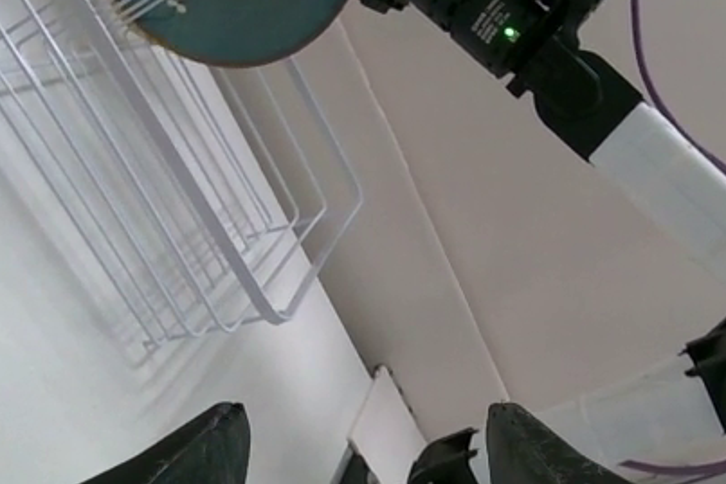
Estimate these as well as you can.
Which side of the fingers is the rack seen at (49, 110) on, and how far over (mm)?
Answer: 225 left
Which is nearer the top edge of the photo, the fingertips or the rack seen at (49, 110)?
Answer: the rack seen at (49, 110)
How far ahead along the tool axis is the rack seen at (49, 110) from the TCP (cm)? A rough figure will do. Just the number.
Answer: 33
